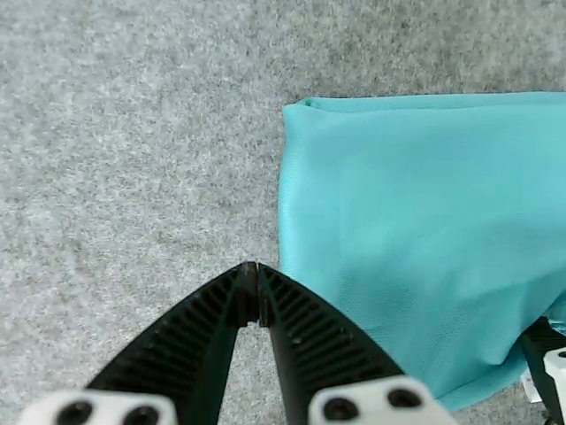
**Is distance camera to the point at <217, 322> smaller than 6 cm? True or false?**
False.

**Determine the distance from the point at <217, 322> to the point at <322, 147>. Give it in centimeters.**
10.6 cm.

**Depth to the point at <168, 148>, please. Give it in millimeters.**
187 mm.

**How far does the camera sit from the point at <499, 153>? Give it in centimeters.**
18.8 cm.

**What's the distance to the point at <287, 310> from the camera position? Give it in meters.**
0.106 m.

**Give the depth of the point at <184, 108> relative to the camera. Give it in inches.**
7.2 in.

